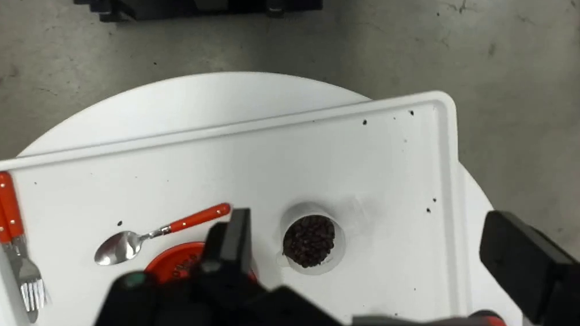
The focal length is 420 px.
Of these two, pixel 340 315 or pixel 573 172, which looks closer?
pixel 340 315

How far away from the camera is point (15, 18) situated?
125.7 centimetres

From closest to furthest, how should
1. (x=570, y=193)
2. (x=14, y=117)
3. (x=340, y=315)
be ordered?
(x=340, y=315)
(x=14, y=117)
(x=570, y=193)

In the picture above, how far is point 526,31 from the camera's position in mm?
1348

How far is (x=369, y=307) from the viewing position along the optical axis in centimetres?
63.9

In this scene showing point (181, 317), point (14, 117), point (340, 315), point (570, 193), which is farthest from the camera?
point (570, 193)

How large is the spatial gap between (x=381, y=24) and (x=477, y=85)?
369 mm

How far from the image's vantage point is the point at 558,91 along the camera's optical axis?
138.7 cm

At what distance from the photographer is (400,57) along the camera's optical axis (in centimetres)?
135.2

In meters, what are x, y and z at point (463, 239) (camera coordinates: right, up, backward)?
(0.258, -0.115, -0.626)

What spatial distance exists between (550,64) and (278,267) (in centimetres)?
122.9

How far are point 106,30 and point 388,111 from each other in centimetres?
103.5

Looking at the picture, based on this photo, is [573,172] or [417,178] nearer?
[417,178]

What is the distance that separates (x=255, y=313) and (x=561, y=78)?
158.9 centimetres

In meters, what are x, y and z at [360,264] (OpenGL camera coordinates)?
(0.105, -0.151, -0.627)

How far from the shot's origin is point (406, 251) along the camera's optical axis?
0.64m

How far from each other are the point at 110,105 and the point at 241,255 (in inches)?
19.17

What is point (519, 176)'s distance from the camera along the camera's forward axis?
143.7 centimetres

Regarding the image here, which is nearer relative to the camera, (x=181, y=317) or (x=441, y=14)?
(x=181, y=317)

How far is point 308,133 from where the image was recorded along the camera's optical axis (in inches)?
23.02

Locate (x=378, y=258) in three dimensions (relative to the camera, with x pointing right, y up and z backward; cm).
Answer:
(13.3, -14.4, -63.1)

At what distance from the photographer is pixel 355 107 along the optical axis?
1.861ft

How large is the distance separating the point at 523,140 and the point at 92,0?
1358mm
